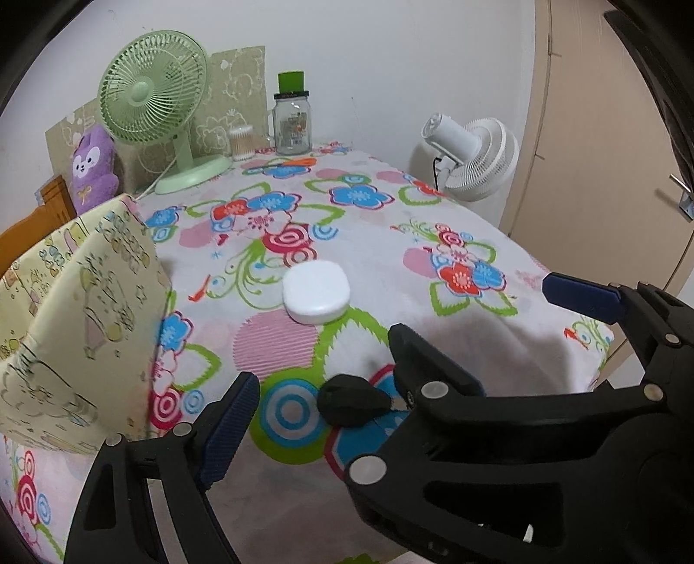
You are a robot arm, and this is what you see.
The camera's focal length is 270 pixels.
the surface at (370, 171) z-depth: 401 millimeters
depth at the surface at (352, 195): 324 millimeters
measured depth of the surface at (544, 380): 142 millimeters
